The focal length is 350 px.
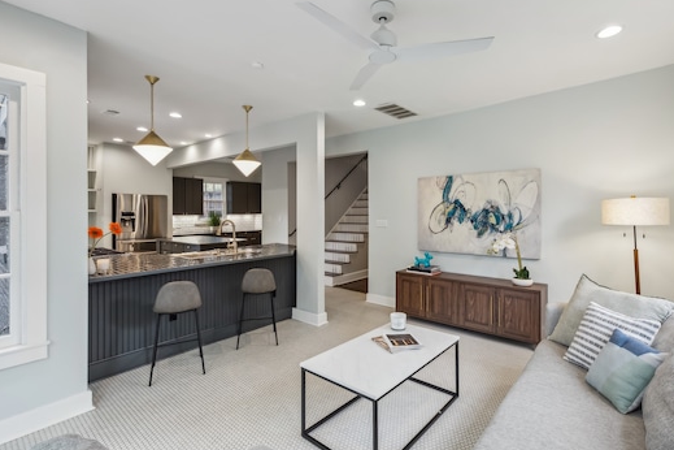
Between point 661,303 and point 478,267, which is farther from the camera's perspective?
point 478,267

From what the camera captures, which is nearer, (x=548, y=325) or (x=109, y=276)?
(x=548, y=325)

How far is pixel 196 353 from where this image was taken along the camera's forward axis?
3.74m

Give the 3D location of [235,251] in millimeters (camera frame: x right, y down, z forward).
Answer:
(-1308, 341, 4670)

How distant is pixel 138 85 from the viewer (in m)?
3.78

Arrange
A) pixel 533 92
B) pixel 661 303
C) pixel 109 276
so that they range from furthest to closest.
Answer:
1. pixel 533 92
2. pixel 109 276
3. pixel 661 303

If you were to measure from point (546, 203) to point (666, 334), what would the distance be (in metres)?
2.18

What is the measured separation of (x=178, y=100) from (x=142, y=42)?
4.88 feet

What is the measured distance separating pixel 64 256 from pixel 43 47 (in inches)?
55.5

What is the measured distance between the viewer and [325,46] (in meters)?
2.76

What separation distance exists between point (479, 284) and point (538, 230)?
2.97 ft

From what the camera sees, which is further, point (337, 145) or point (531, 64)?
point (337, 145)

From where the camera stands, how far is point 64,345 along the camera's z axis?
2548 mm

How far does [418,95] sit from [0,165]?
11.8ft

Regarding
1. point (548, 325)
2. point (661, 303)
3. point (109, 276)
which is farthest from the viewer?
point (109, 276)

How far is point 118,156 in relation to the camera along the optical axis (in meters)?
6.95

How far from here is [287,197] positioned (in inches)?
272

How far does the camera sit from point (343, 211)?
8.31 m

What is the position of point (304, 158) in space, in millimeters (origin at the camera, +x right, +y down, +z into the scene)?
(-415, -896, 4639)

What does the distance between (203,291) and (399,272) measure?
2405 mm

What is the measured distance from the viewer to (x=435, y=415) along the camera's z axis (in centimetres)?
240

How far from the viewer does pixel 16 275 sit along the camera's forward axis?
2.39 meters

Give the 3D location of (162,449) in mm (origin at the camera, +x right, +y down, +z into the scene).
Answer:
(-1047, 1357, 2228)
